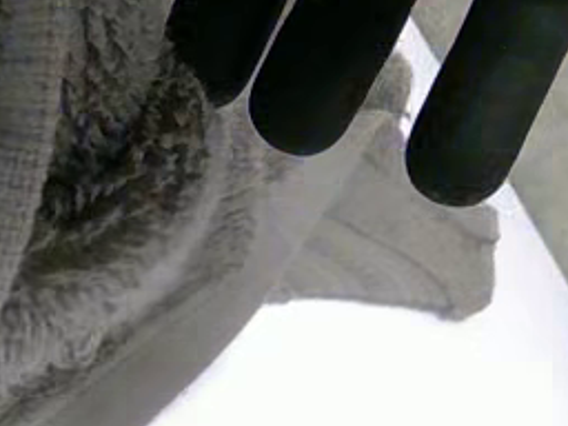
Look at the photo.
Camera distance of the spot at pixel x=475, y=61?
12.2 centimeters.
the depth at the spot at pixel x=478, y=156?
12.3 centimeters.
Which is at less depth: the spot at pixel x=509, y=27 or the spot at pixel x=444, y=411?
The spot at pixel x=509, y=27.
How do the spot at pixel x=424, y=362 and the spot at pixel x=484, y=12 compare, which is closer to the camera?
The spot at pixel x=484, y=12.
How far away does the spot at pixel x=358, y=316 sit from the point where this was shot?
32.1 centimeters.
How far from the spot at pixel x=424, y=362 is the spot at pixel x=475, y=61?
24.1 centimeters.
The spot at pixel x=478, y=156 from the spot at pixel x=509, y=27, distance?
1.8 centimeters.
